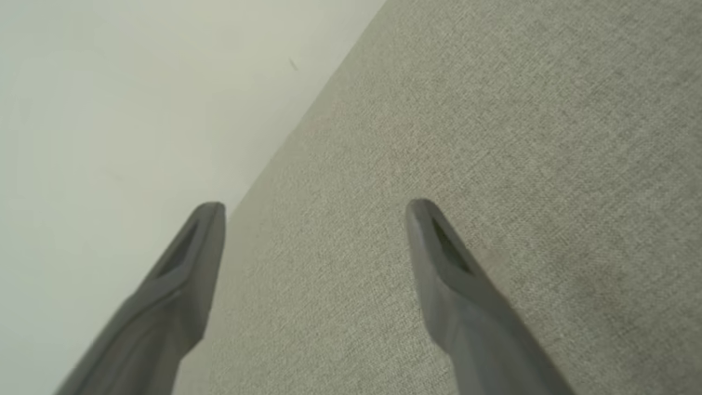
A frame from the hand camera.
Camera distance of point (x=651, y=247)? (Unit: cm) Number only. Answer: 13.8
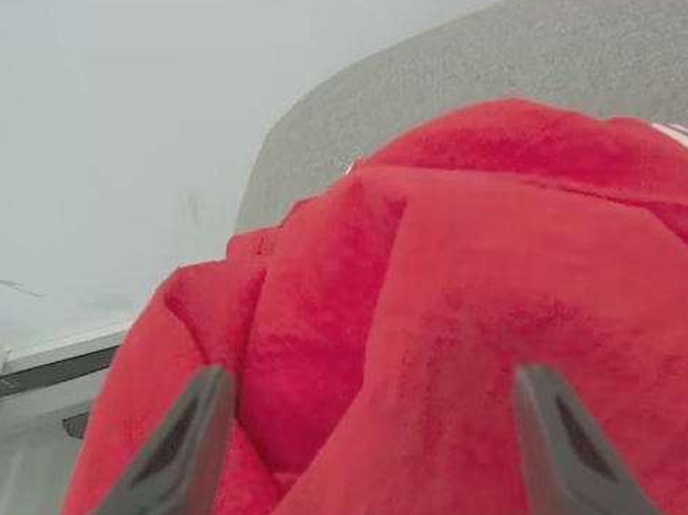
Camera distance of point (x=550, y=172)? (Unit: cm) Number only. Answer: 21.5
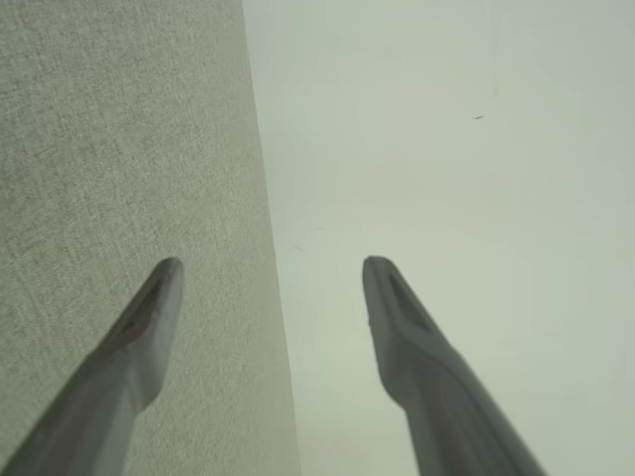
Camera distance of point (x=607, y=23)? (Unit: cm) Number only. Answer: 53.2
